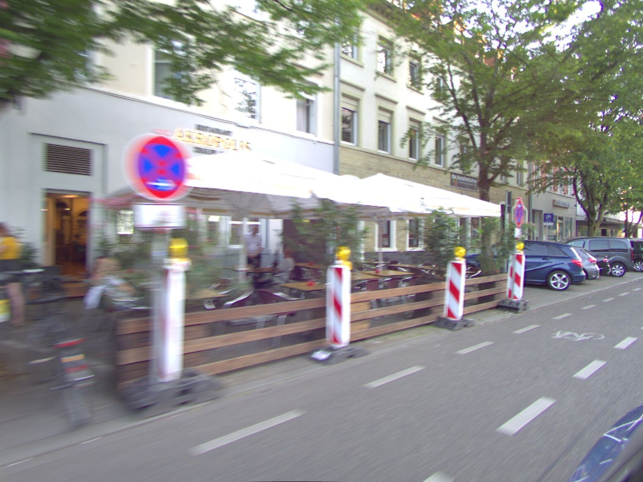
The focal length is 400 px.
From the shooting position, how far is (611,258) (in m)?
17.1

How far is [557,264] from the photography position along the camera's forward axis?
43.3ft

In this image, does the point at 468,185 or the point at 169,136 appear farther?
the point at 468,185

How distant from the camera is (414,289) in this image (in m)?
6.90

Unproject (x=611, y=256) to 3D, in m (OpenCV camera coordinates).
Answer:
(11.78, 0.62, 17.09)

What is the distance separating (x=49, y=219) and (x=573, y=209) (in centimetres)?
3670

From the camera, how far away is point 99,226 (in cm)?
376

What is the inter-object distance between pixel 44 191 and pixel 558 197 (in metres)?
32.9

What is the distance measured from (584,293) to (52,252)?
15.3 metres

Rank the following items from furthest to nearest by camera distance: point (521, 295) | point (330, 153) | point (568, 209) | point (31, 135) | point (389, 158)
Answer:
point (568, 209) > point (389, 158) > point (330, 153) > point (521, 295) > point (31, 135)

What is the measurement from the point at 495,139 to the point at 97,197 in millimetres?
11917

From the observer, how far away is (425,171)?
18.7m

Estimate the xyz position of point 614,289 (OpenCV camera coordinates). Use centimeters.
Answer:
(926, 149, 1332)

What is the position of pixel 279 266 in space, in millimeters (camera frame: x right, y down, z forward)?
(-970, 560, 8937)

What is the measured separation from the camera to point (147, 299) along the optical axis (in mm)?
5653

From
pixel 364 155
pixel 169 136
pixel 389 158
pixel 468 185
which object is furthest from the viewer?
pixel 468 185

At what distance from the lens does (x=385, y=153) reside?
16518 millimetres

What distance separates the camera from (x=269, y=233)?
12496 millimetres

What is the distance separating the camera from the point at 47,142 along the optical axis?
838 centimetres

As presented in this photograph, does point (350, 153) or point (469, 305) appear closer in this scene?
point (469, 305)

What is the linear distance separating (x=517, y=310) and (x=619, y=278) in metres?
10.9

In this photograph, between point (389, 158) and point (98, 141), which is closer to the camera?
point (98, 141)

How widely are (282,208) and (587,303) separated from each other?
7856mm
